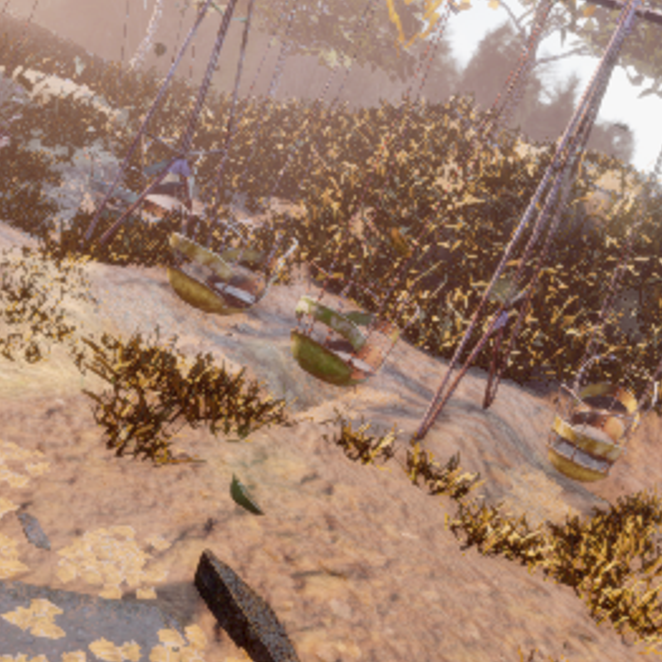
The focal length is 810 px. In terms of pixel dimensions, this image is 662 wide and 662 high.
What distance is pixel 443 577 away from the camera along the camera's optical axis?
23.6 ft

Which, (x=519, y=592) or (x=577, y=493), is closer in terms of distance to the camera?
(x=519, y=592)

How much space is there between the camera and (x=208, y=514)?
6.98 metres

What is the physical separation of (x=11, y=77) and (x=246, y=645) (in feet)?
69.1

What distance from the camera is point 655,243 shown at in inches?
680

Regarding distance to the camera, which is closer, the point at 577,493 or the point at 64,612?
the point at 64,612

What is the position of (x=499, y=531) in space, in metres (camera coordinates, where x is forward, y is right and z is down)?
(7.81, 1.69, 1.98)

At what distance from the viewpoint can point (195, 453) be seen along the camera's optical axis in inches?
313

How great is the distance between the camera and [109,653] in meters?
4.89

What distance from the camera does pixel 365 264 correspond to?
1738cm

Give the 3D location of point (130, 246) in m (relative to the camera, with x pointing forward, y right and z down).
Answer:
(13.45, -3.06, -1.34)

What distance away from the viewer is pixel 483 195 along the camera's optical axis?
1875 cm

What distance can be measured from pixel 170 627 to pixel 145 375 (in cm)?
407

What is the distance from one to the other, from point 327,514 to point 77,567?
2532mm

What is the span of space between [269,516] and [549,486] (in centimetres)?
584

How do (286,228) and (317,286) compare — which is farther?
(286,228)

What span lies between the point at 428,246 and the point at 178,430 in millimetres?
9928

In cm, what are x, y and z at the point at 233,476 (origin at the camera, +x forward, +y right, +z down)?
(773, -84, 135)

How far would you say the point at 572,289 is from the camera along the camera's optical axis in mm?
16951

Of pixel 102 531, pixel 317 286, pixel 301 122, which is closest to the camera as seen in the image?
pixel 102 531

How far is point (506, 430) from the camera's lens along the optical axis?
12.3 metres

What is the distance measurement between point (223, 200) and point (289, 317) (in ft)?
29.0

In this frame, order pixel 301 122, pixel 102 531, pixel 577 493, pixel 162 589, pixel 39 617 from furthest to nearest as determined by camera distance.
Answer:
pixel 301 122
pixel 577 493
pixel 102 531
pixel 162 589
pixel 39 617
